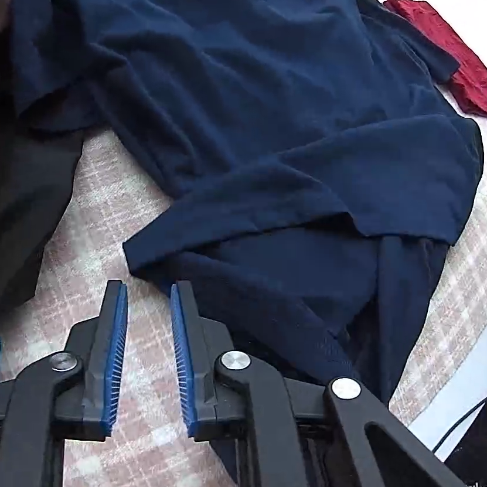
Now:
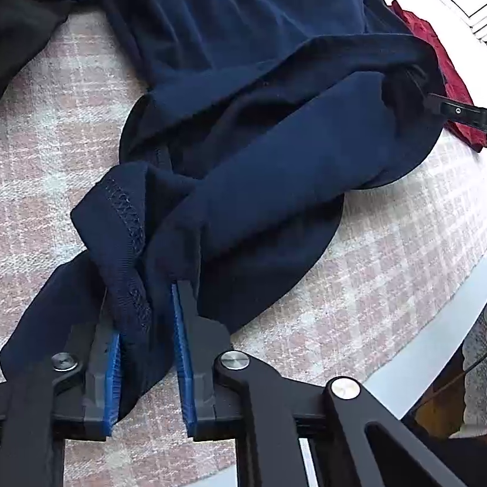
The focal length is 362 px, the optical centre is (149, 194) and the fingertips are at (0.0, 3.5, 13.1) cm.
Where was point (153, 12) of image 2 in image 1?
[161, 123]
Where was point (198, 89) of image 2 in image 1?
[225, 199]
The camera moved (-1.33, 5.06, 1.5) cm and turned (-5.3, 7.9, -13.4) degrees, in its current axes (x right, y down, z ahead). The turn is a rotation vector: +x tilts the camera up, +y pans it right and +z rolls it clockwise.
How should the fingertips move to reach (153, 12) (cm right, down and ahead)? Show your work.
Match in image 1: (161, 123)
Lens distortion: too large to triangulate
Depth by eye ≈ 21.4 cm
Right of the camera ≈ 0.2 cm
Down from the camera ≈ -11.9 cm
Offset = (right, down, depth) - fingertips = (0.2, -11.9, 21.4) - (0.0, 3.5, 13.1) = (0.2, -15.4, 8.3) cm
Would the fingertips close on that exact spot? no
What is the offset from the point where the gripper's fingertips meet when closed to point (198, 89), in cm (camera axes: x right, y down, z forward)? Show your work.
Match in image 1: (225, 199)
Lens distortion: small
Without the rotation = (225, 199) rotated by (5.3, -7.9, 13.4) degrees = (175, 177)
Parallax in y = 177 - 89 = 88 px
Pixels from centre = 177 - 194 = -17 px
Depth = (focal length * move down - pixels from centre * move ahead) / parallax = (362 * 5.06 - (-17) * 1.5) / 88 = (1831.72 - (-25.5)) / 88 = 1857.22 / 88 = 21.1 cm
Right of the camera ≈ 2.9 cm
Down from the camera ≈ -6.3 cm
Offset = (right, down, depth) - fingertips = (2.9, -6.3, 21.1) - (0.0, 3.5, 13.1) = (2.9, -9.8, 8.0) cm
Would the fingertips close on that exact spot? no
